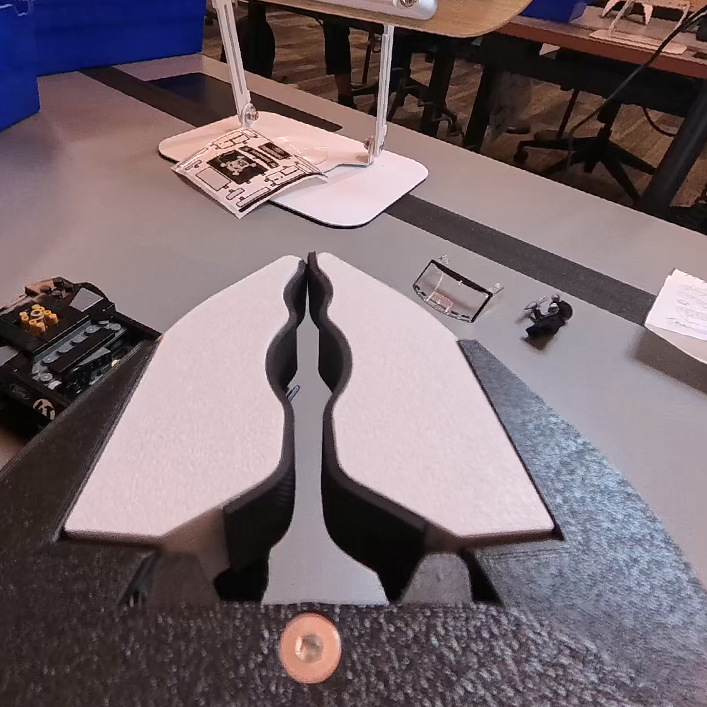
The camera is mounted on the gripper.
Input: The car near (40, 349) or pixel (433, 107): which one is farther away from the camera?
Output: Depth comparison of the car near (40, 349) and pixel (433, 107): the farther is pixel (433, 107).
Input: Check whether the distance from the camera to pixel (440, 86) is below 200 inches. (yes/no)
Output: Yes.
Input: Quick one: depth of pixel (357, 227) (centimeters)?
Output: Looking through the camera, pixel (357, 227) is about 39.5 centimeters away.
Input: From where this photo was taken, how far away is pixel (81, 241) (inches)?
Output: Pixel (81, 241) is at a depth of 12.9 inches.
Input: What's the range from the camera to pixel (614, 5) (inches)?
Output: Looking through the camera, pixel (614, 5) is about 65.5 inches away.
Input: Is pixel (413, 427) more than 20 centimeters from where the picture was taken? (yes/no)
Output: No.
